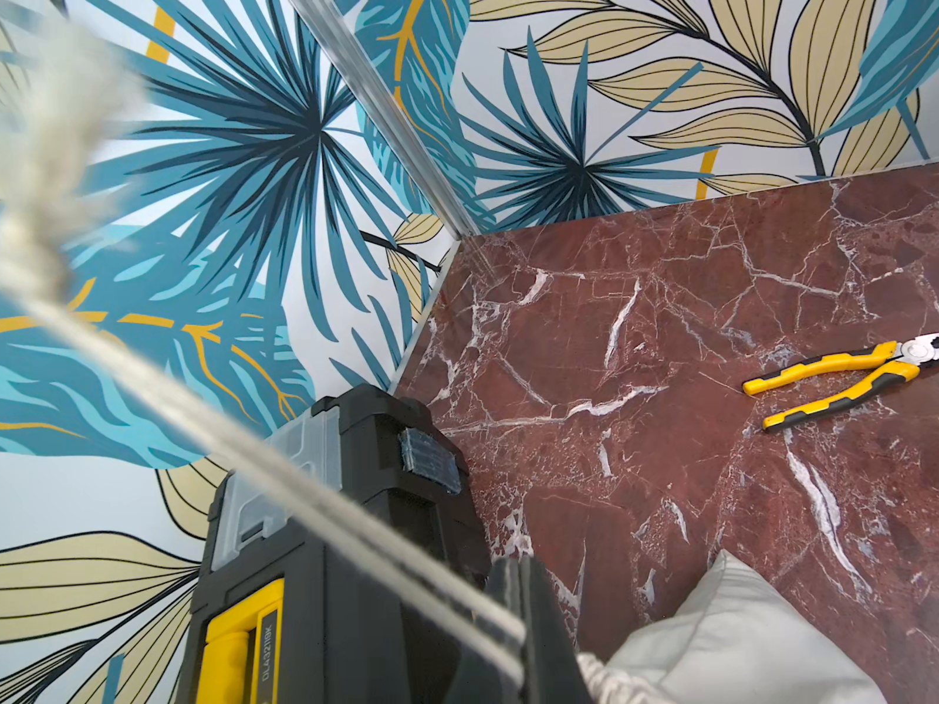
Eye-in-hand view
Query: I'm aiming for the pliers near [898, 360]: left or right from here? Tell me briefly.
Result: It's right for the pliers near [898, 360].
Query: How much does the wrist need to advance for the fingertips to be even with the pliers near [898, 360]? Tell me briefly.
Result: Roughly 234 millimeters.
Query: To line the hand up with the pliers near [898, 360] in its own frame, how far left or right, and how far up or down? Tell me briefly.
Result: Go 327 millimeters to the right and 71 millimeters down.
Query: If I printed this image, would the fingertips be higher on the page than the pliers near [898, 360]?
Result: No.
